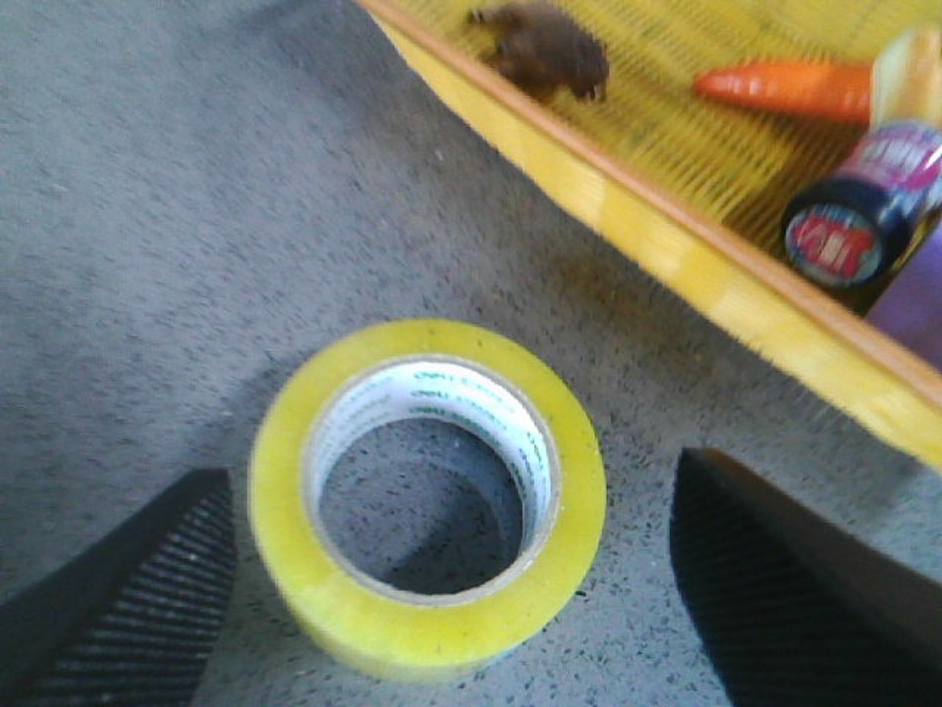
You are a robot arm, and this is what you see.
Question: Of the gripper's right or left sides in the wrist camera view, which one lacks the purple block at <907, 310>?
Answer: Left

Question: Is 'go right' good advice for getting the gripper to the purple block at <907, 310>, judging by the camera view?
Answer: Yes

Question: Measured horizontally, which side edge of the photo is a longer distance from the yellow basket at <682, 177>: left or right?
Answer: Left

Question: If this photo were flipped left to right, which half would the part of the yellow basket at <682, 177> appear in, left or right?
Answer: Left

